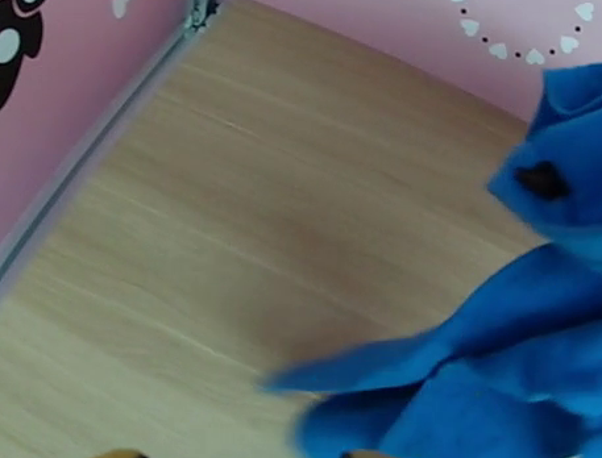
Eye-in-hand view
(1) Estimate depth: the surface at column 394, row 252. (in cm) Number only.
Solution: 53.5
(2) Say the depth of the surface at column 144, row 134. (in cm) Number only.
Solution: 54.5
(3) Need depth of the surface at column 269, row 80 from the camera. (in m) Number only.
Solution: 0.611
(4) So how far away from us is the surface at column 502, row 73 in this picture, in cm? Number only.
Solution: 62.2
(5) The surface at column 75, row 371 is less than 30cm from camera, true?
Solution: no
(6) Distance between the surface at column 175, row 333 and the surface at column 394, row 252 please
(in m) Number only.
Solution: 0.221
